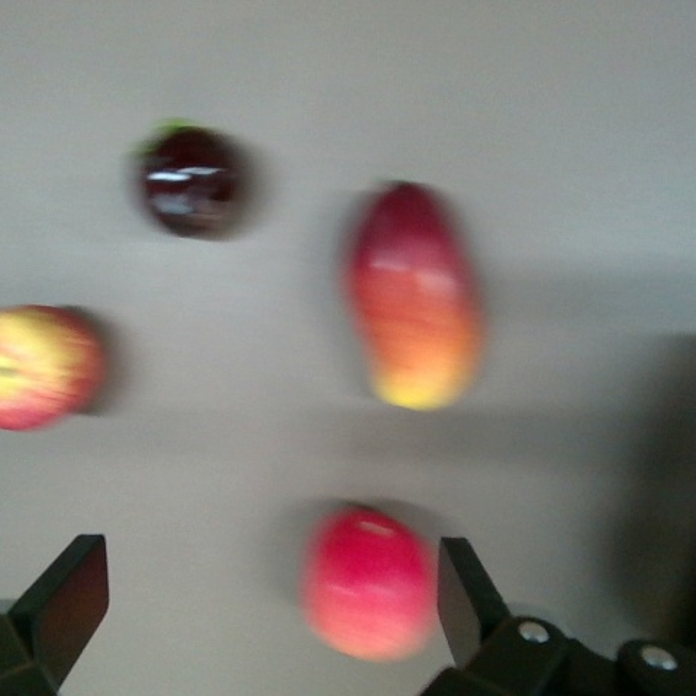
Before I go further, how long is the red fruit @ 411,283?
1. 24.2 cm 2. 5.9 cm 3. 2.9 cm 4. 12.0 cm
4. 12.0 cm
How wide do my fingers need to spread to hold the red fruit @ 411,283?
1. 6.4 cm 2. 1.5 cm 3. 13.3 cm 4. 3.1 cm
1. 6.4 cm
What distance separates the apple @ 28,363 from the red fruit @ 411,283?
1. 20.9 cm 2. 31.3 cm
1. 20.9 cm
